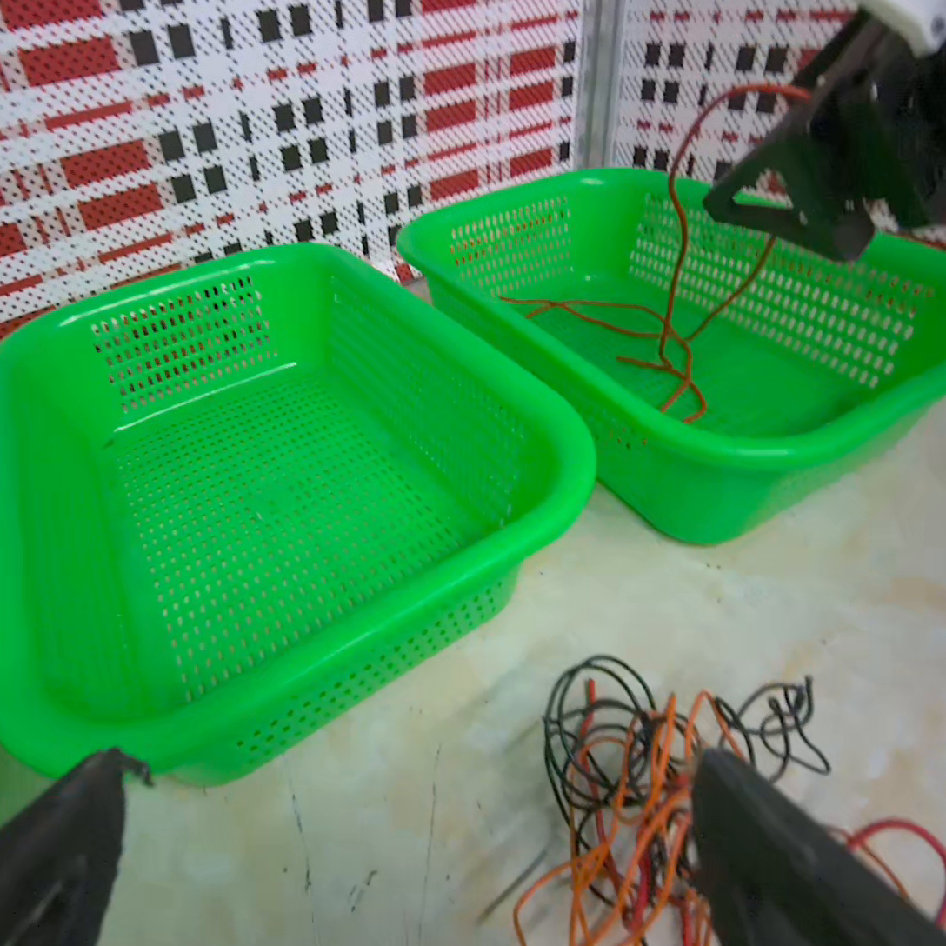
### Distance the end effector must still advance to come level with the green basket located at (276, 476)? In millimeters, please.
About 303 mm.

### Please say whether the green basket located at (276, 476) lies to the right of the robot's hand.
No.

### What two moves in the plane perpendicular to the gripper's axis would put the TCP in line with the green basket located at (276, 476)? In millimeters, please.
Left: 90 mm, down: 116 mm.

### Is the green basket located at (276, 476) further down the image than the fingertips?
No.

